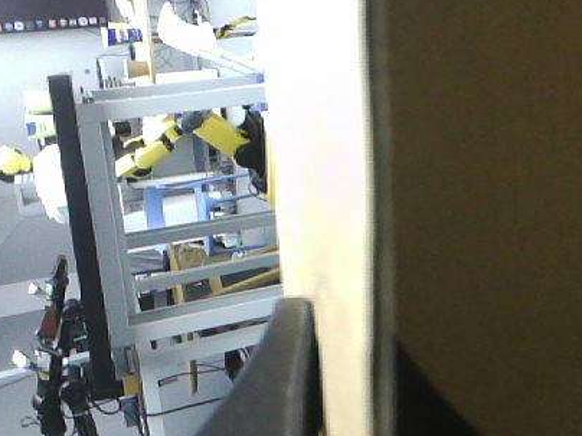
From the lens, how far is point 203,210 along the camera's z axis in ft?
10.721

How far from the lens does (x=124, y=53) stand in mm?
3956

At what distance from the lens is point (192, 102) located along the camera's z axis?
1516 mm

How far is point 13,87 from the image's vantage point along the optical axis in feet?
12.917

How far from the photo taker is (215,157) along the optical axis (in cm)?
373.3

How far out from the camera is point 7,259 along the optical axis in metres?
4.133

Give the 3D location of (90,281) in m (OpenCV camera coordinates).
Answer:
(-0.407, 0.127, 1.487)

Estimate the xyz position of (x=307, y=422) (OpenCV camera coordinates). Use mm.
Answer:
(2, 24, 85)

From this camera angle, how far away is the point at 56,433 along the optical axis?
1.745 metres

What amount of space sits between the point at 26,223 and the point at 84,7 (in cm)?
125.7

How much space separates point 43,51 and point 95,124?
277.8 cm

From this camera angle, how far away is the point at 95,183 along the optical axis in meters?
1.470

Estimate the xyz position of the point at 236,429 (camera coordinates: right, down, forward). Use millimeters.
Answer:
(-6, 23, 81)

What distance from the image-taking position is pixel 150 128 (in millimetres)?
3010
